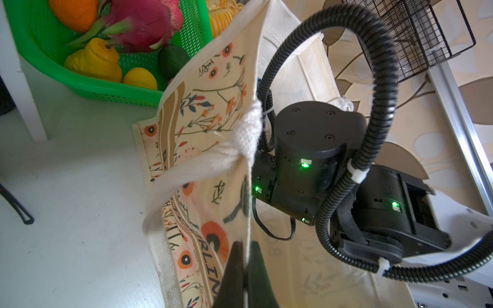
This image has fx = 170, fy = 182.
The horizontal and vertical correction to target the vegetable basket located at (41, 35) is 26 centimetres to the left and 12 centimetres up.
In the gripper's forward direction, the gap from the tips to the vegetable basket measures 21 centimetres.
